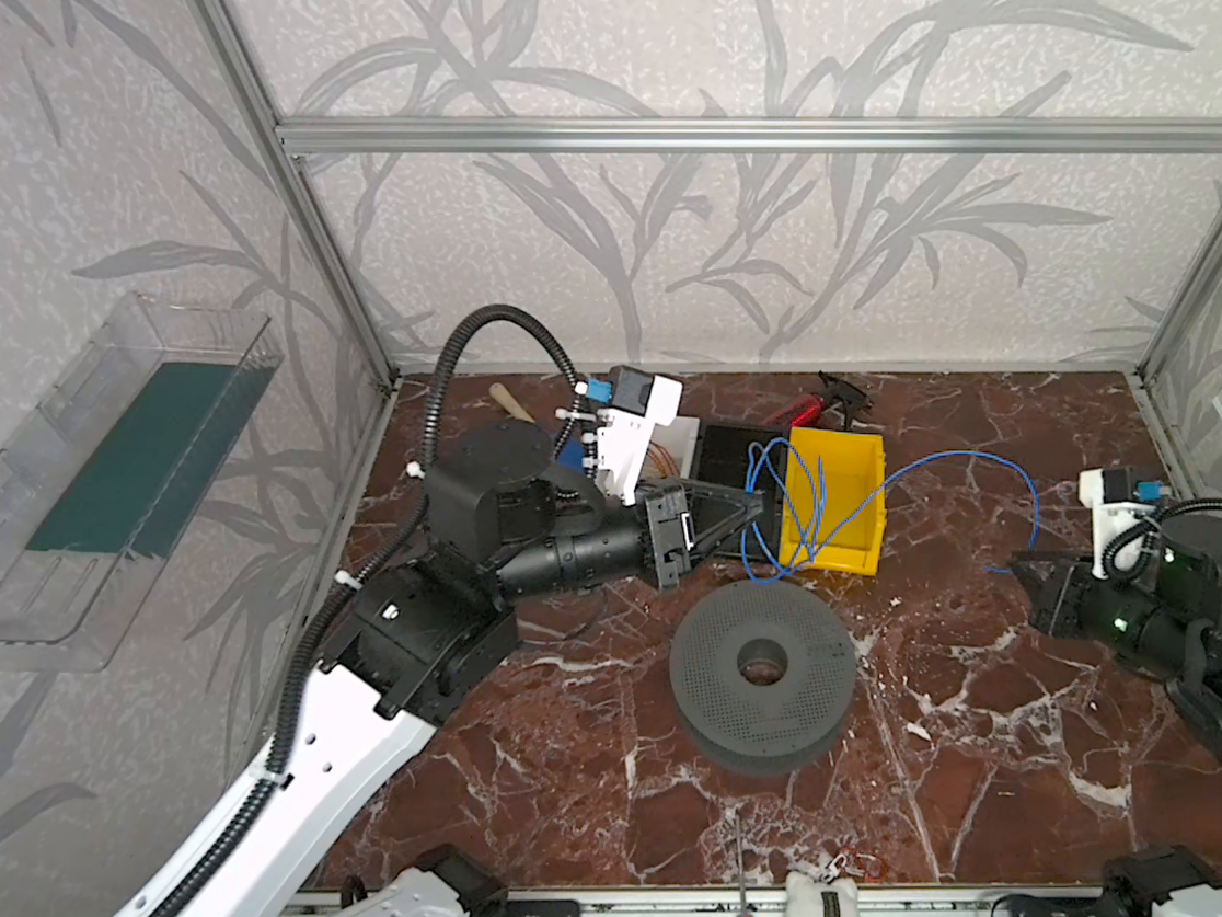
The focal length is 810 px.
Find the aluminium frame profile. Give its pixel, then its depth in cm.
(298, 138), 95.7 cm
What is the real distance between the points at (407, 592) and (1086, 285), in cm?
104.4
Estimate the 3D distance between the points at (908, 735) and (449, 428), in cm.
75.0
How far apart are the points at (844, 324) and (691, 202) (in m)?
0.308
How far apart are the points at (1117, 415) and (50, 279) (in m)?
1.257
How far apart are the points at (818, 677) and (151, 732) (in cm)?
66.4
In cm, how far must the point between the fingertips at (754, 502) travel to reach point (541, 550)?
16.4
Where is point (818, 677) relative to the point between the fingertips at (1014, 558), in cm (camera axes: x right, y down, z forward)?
-17.2, 14.1, 10.1
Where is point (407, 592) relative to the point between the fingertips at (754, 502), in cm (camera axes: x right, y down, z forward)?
-20.4, 4.2, -12.9
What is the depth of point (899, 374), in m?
1.230
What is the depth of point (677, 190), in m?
1.049
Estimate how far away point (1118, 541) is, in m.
0.635
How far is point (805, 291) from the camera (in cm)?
117.6
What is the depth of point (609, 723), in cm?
89.4
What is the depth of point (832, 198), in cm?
106.3
